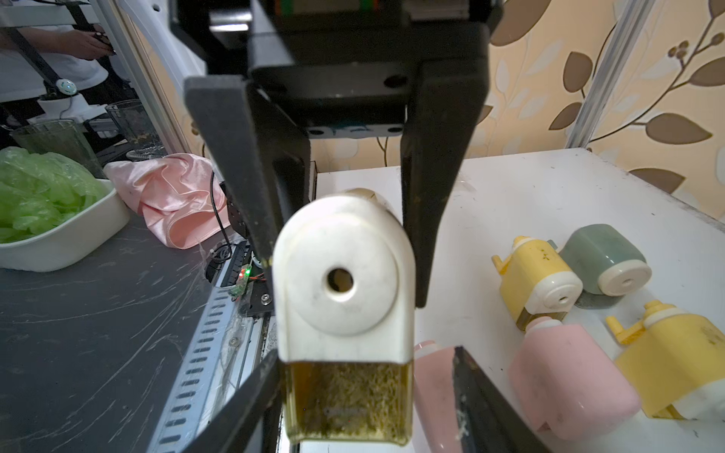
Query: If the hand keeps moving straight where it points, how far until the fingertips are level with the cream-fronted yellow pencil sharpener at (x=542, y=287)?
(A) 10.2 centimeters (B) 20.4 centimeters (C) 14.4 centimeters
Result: (C) 14.4 centimeters
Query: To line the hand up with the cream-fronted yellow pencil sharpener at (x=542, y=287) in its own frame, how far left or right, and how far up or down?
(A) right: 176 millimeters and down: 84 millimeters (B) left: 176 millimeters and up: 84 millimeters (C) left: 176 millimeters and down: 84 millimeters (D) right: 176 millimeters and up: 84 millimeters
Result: (A) right: 176 millimeters and down: 84 millimeters
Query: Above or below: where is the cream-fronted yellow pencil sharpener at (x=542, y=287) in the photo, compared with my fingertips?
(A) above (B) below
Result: (A) above
